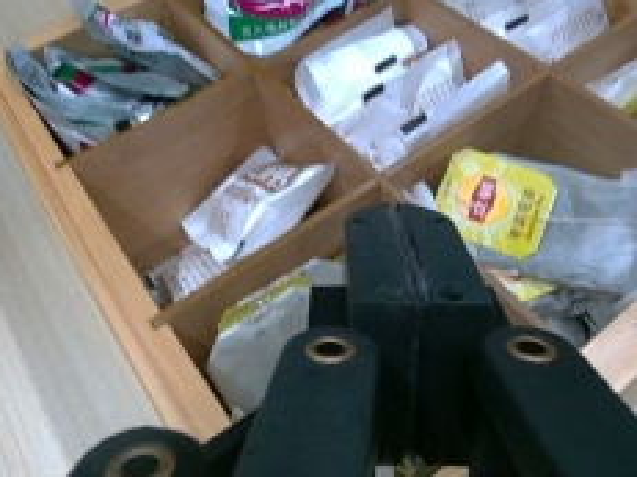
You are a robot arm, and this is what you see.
Is the yellow tag at pixel 494,197 more than 0.8in wide, edge to edge? Answer yes or no. yes
